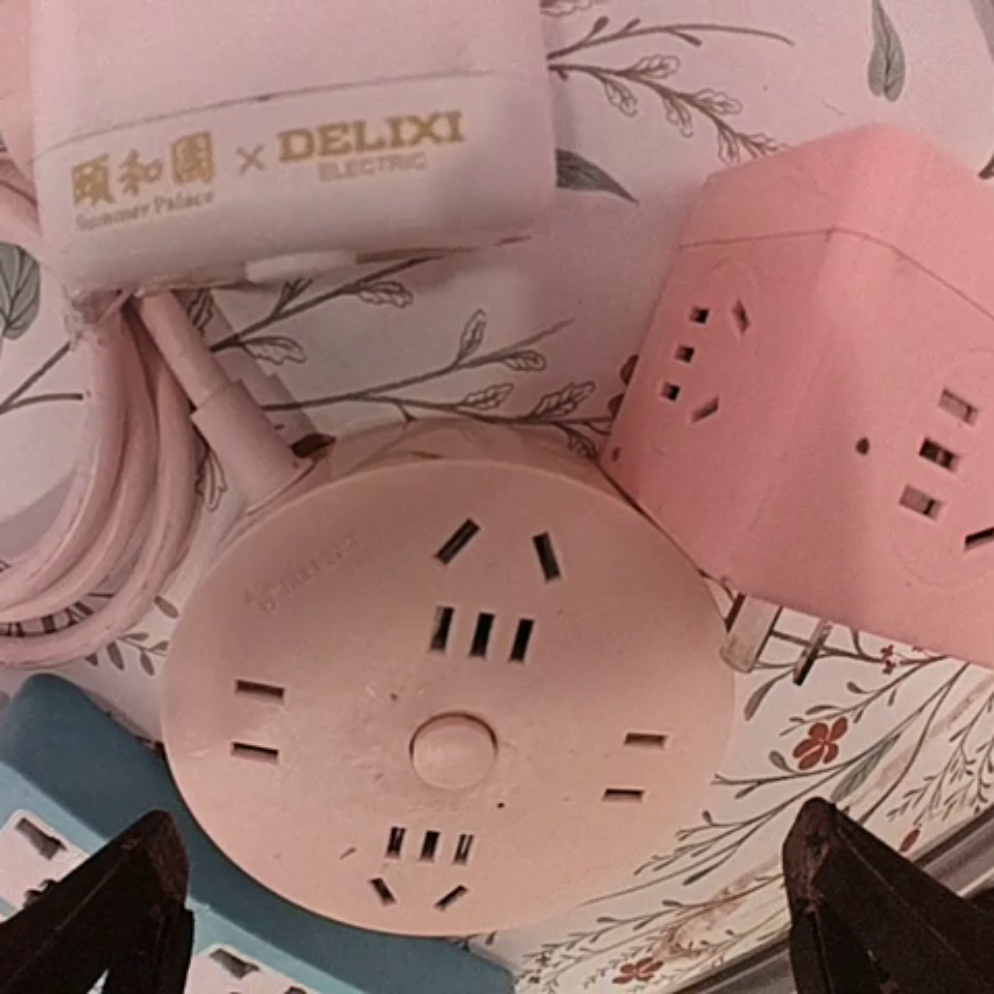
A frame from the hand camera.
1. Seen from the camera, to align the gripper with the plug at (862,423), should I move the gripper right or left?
Right.
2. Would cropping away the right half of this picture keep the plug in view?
No.
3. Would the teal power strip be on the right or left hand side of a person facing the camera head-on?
Right.
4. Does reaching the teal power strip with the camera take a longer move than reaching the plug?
Yes.
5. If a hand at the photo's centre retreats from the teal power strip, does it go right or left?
Right.
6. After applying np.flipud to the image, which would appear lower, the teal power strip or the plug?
The plug.
